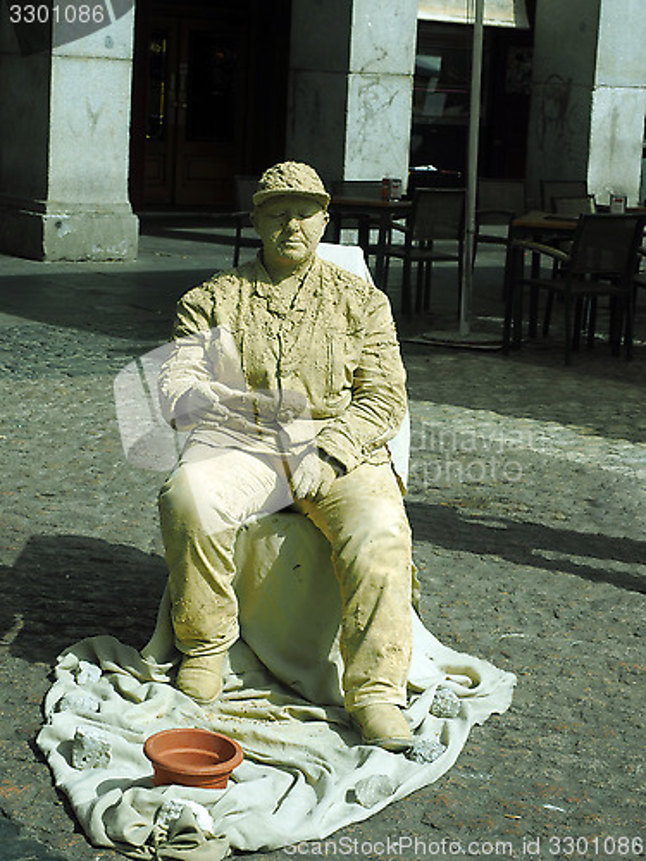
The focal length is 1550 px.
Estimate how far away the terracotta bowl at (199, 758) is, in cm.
405.5
